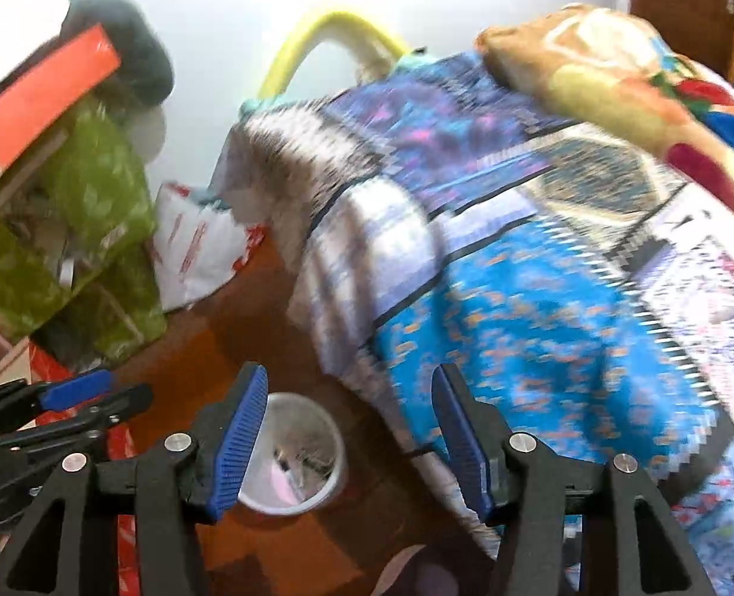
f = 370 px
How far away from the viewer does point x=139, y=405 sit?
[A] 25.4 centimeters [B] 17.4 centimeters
[B]
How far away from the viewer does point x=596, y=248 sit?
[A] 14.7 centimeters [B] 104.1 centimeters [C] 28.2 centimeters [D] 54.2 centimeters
[C]
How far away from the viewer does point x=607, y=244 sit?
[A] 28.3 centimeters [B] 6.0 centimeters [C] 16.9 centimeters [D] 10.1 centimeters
[A]
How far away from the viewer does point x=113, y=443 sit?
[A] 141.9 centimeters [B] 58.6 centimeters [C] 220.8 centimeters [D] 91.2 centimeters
[B]
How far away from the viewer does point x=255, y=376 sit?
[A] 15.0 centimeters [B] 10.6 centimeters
[B]
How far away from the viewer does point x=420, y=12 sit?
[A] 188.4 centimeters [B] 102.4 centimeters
[B]
